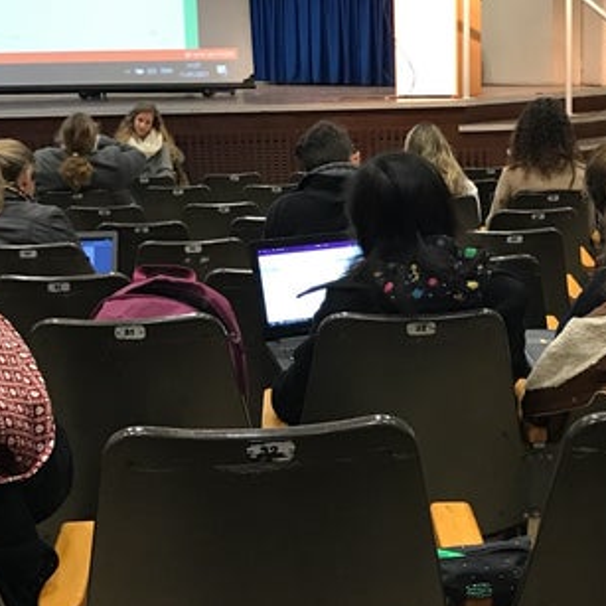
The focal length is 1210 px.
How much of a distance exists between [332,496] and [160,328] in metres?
1.04

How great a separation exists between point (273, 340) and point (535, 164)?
226cm

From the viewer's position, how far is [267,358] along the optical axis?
11.7 ft

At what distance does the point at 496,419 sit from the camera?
2375 mm

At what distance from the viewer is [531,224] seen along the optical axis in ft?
14.0

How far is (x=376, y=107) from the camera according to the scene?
28.8 feet

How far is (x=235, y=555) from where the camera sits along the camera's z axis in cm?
141

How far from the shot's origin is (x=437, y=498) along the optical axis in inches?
95.2

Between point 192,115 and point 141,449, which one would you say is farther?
point 192,115

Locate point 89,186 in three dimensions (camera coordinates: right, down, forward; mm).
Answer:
(-1136, -622, 6542)

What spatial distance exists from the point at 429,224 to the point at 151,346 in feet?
2.14

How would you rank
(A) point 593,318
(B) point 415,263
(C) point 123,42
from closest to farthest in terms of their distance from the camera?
1. (A) point 593,318
2. (B) point 415,263
3. (C) point 123,42

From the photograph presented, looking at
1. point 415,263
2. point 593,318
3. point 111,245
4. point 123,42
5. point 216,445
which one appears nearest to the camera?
point 216,445

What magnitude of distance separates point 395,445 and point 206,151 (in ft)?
25.7

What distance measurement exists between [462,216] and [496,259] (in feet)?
5.73

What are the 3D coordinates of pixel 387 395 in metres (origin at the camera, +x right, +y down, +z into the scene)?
(0.16, 0.18, 2.32)

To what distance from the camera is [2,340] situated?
1.62 metres

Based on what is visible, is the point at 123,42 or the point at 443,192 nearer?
the point at 443,192

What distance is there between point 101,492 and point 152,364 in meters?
1.01

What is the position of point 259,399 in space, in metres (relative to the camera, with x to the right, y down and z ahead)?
(-0.13, 0.29, 3.67)

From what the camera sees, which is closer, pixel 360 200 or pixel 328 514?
pixel 328 514

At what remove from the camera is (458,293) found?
2495mm

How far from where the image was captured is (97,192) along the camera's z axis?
6.42 metres
